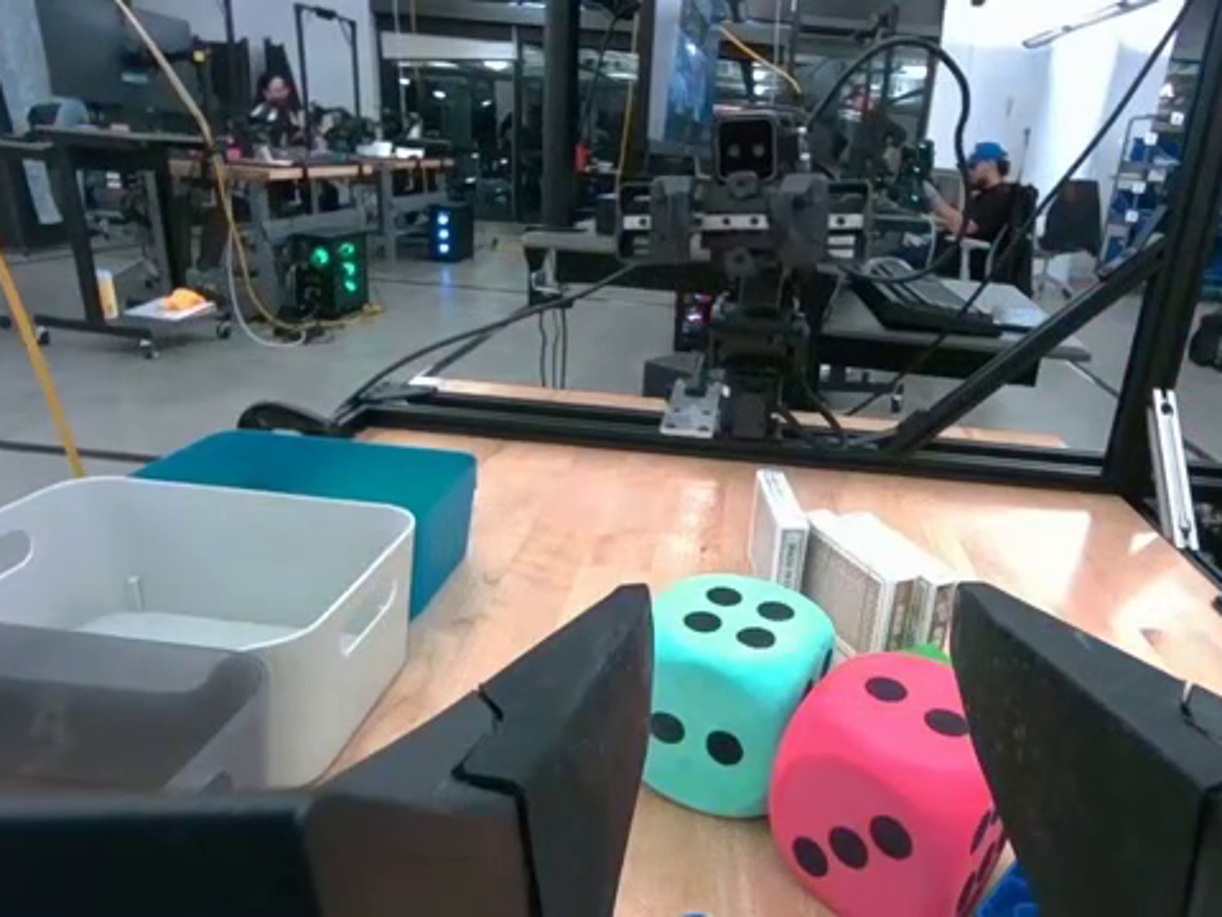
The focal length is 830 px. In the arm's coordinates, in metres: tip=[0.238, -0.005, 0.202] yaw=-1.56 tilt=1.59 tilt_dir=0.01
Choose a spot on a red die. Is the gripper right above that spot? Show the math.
Red die: at (887, 831)
Spot straight below the gripper: below the picture
Gap right in the picture ~ 0.061 m
Gap up in the picture ~ 0.137 m
Picture right, in the arm's axes = (cos(yaw), sin(yaw)) = (cos(-1.56), sin(-1.56)) = (0.011, -1.000)
Picture up, in the arm's axes = (-sin(yaw), cos(yaw)) = (1.000, 0.011)
Move = gap right * picture right + gap up * picture up = 0.061 * (0.011, -1.000) + 0.137 * (1.000, 0.011) = (0.138, -0.059) m
Goal = tip + move = (0.238, -0.005) + (0.138, -0.059) = (0.376, -0.064) m
Distance to move = sqrt(0.138**2 + (-0.059)**2) = 0.150 m
Lined up (within 0.02 m)? 0.150 >= 0.02, so no
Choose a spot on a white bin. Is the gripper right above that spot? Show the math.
White bin: at (266, 574)
Spot straight below the gripper: below the picture
Gap right in the picture ~ -0.250 m
Gap up in the picture ~ 0.311 m
Picture right, in the arm's axes = (cos(yaw), sin(yaw)) = (cos(-1.56), sin(-1.56)) = (0.011, -1.000)
Picture up, in the arm's axes = (-sin(yaw), cos(yaw)) = (1.000, 0.011)
Move = gap right * picture right + gap up * picture up = -0.250 * (0.011, -1.000) + 0.311 * (1.000, 0.011) = (0.308, 0.253) m
Goal = tip + move = (0.238, -0.005) + (0.308, 0.253) = (0.546, 0.248) m
Distance to move = sqrt(0.308**2 + 0.253**2) = 0.399 m
Lined up (within 0.02 m)? 0.399 >= 0.02, so no
